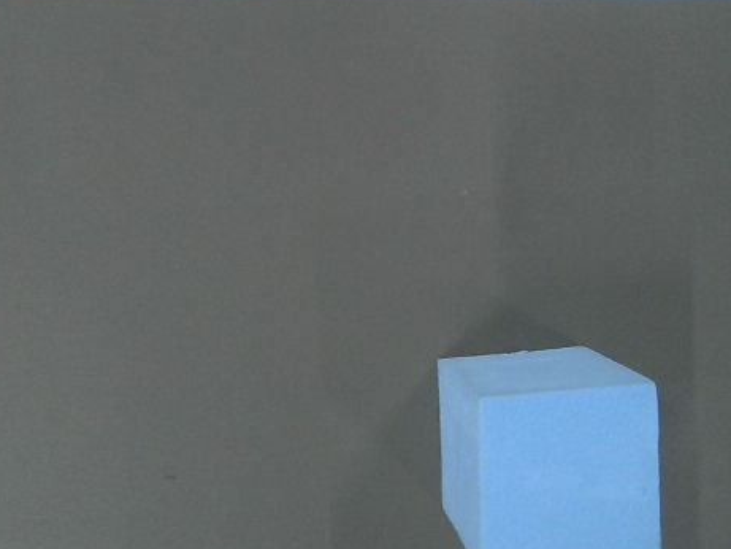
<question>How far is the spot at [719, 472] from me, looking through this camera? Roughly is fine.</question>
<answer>Approximately 30 cm.</answer>
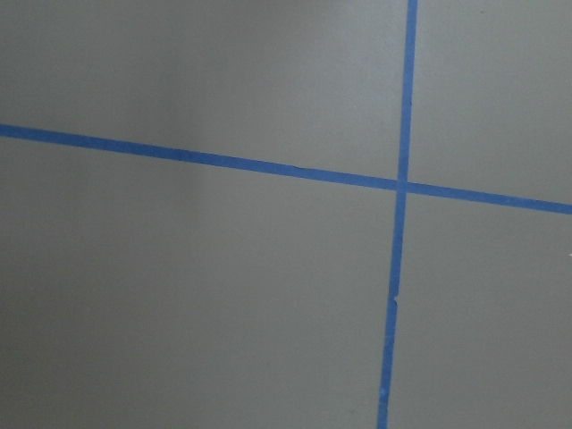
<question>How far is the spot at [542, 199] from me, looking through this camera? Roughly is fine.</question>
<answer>Approximately 41 cm.</answer>
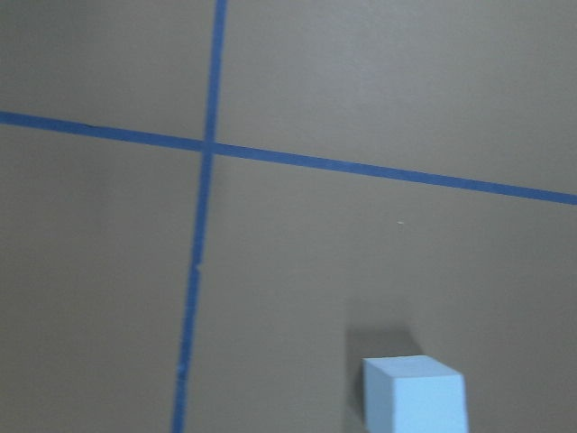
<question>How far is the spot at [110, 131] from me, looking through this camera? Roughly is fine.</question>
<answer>Approximately 35 cm.</answer>
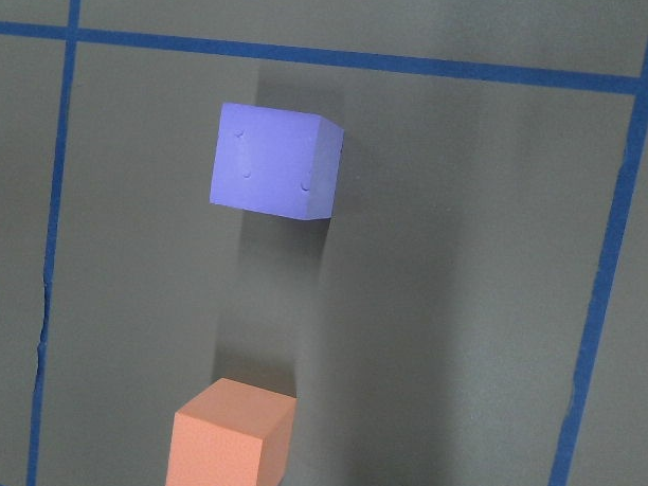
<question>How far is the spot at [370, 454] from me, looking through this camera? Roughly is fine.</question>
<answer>Approximately 34 cm.</answer>
